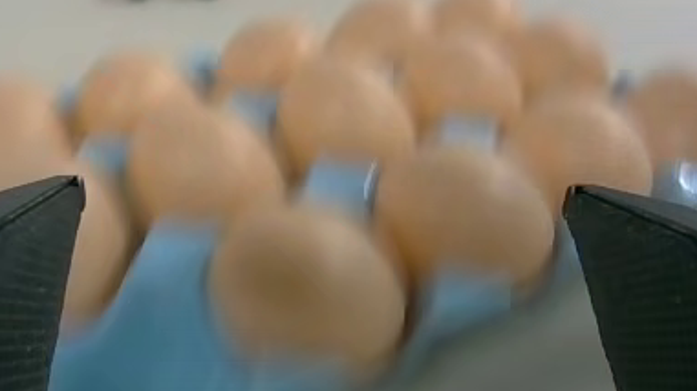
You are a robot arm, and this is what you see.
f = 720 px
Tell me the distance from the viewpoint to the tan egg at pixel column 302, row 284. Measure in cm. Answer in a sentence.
Measured from the camera, the tan egg at pixel column 302, row 284 is 15.0 cm away.
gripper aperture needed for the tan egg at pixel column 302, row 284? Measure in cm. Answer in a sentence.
A grasp on the tan egg at pixel column 302, row 284 requires a jaw opening of about 4.3 cm.
